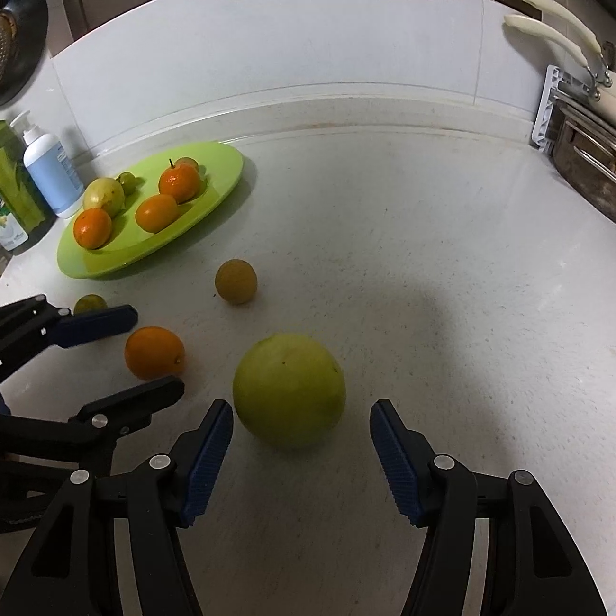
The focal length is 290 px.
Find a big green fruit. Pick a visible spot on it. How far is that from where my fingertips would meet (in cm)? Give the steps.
Where the fingertips would meet: at (303, 406), depth ≈ 12.9 cm
Big green fruit: at (289, 390), depth ≈ 10.4 cm
Ahead = object depth − fingertip depth = 10.4 − 12.9 = -2.5 cm
Right of the fingertips ≈ -0.5 cm
Down from the fingertips ≈ -1.3 cm
Distance = √(ahead² + right² + down²) = √((-2.5)² + (-0.5)² + (-1.3)²) = 2.9 cm
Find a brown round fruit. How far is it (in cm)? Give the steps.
Position in the image: (236, 281)
Edges: (236, 258), (236, 305)
Apparent size = 305 − 258 = 47 px
Real size ≈ 2.8 cm
Distance = focal length × real size / apparent size = 290 × 2.8 / 47 = 17.3 cm
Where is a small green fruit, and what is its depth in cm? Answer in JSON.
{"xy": [90, 303], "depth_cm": 16.9}
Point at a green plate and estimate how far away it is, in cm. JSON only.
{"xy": [221, 161], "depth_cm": 26.1}
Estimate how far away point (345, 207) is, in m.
0.221
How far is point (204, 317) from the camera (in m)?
0.178
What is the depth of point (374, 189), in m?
0.234
